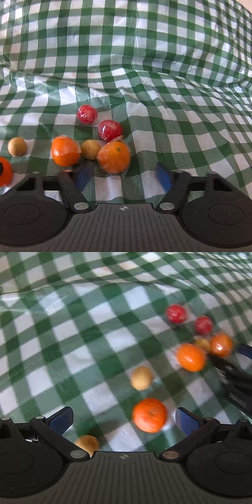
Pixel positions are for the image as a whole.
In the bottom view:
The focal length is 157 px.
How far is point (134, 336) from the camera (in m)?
0.213
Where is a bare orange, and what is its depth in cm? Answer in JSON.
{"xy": [150, 415], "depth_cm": 15.5}
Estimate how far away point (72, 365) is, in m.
0.194
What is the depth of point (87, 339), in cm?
20.9
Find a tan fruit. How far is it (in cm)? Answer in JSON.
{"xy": [87, 443], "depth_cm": 14.8}
